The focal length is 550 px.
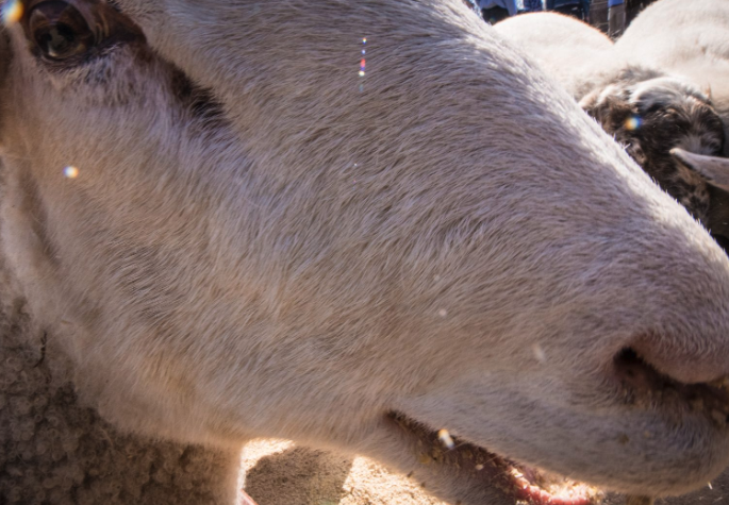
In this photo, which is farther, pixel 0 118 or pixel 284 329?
pixel 0 118

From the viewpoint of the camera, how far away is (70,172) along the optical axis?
1280 mm

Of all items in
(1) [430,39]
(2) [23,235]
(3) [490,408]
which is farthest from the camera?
(2) [23,235]

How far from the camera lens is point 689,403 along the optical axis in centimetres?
92

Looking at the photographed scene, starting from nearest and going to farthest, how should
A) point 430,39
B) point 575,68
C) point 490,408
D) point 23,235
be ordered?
point 490,408 < point 430,39 < point 23,235 < point 575,68

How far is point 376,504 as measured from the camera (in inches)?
112

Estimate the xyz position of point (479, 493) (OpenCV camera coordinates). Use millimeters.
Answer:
(228, 481, 1099)

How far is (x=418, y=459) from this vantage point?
111 centimetres

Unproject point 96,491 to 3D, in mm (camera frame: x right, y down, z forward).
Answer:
(-710, 633, 1435)

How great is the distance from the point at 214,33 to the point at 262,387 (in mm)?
779

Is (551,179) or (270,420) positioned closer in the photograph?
(551,179)

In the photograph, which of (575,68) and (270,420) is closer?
(270,420)

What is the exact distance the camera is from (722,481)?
2190mm

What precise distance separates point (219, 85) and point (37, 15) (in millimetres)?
465

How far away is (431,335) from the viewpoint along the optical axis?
1.02 m

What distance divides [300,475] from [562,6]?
9.97 m

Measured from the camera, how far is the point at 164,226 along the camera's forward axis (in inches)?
48.3

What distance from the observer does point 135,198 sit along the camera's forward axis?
4.04 ft

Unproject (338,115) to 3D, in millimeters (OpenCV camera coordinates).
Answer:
(-52, -276, 1098)

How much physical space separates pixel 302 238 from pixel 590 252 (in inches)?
20.9

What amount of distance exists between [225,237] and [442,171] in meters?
0.48

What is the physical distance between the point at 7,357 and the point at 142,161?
680 millimetres

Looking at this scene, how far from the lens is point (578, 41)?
222 inches
